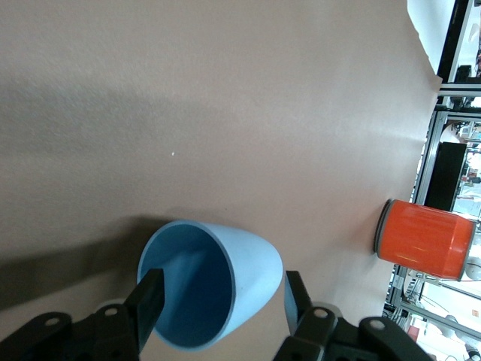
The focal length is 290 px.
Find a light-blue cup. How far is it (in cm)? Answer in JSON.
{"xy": [222, 271], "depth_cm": 24.0}
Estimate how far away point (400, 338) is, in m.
0.10
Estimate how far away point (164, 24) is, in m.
0.17
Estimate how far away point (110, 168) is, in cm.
16.5
